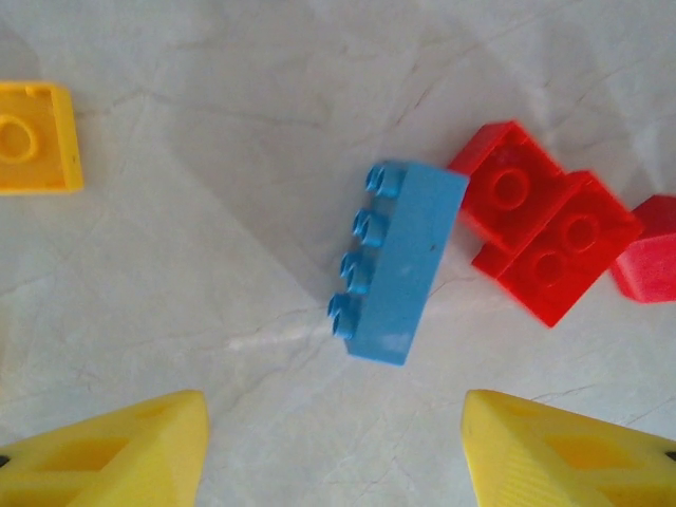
1. Is the distance from the gripper's pointing line to the blue brick at (399,261) more than 1.2 centimetres?
A: No
B: Yes
B
2. Relative to the blue brick at (399,261), which way is the yellow-orange brick at (37,137) in the photo: right or left?
A: right
B: left
B
3. With this view, which vertical direction should the gripper go to avoid bumping into the yellow-orange brick at (37,137)?
A: up
B: down
B
